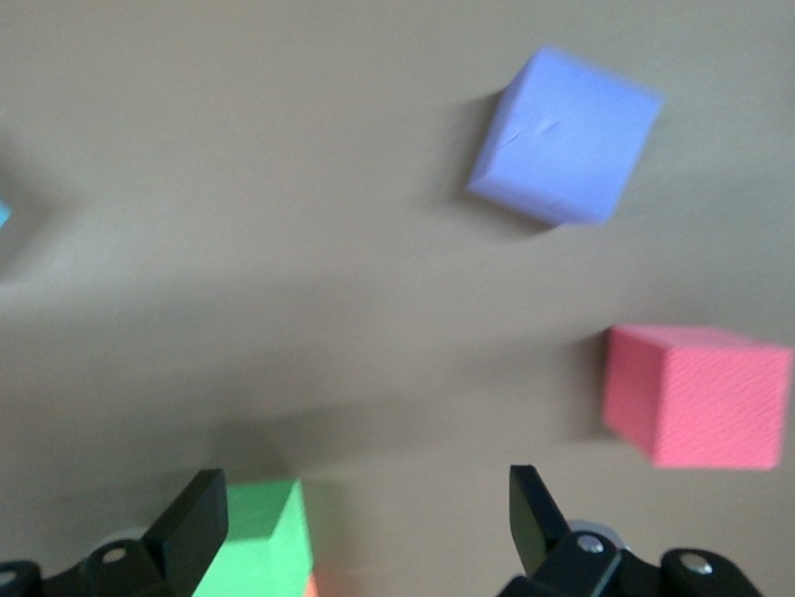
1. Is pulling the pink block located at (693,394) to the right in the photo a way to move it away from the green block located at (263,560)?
yes
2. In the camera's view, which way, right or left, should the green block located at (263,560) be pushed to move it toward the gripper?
right
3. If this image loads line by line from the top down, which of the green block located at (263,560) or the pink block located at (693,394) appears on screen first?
the pink block
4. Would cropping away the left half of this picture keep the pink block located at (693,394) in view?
yes
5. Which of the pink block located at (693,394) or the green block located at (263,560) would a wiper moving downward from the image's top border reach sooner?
the pink block
